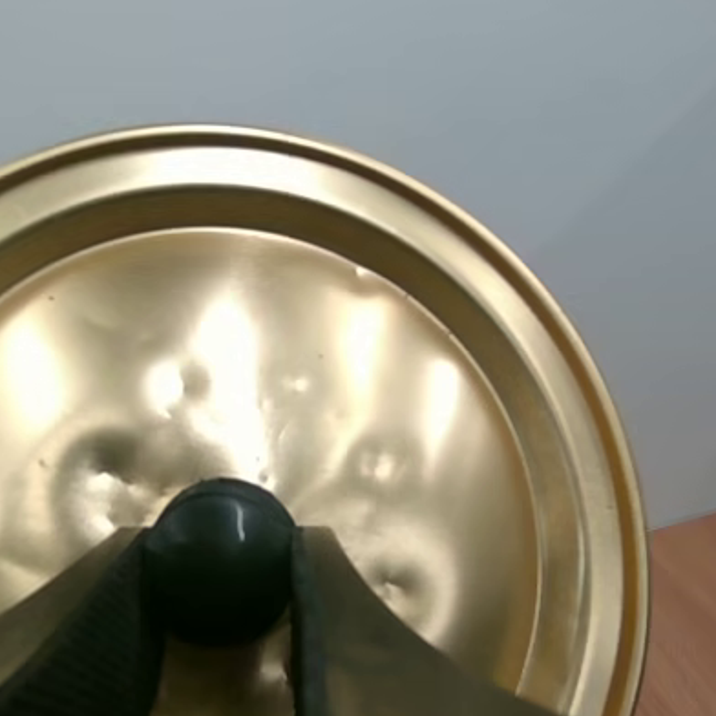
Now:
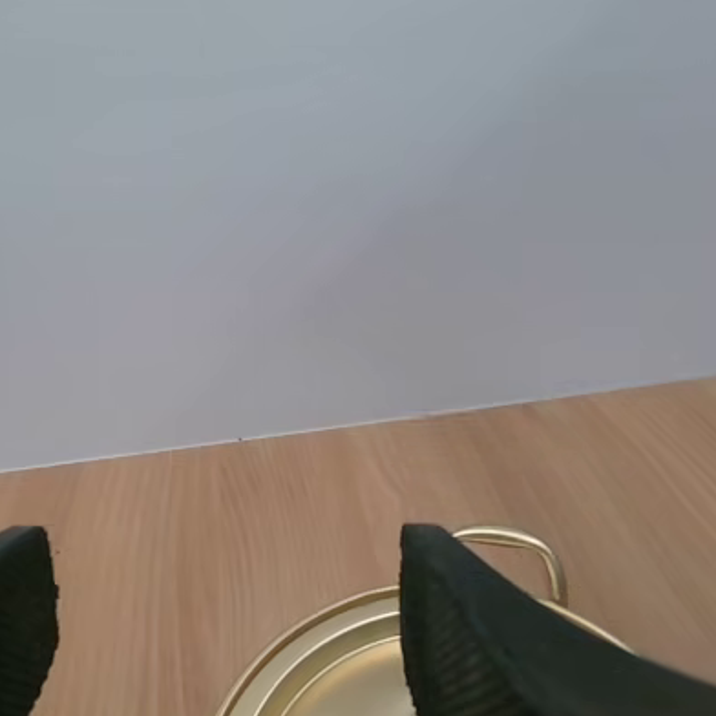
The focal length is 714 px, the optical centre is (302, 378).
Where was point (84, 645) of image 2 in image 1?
out of view
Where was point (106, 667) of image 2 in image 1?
out of view
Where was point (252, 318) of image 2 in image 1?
hidden
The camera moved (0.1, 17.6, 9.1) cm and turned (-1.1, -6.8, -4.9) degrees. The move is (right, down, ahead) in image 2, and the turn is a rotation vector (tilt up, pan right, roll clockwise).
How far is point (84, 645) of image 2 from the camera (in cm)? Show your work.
In image 1: out of view, so can't triangulate
Estimated depth ≈ 37.2 cm
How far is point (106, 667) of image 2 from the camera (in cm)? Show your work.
In image 1: out of view, so can't triangulate
Estimated depth ≈ 35.8 cm
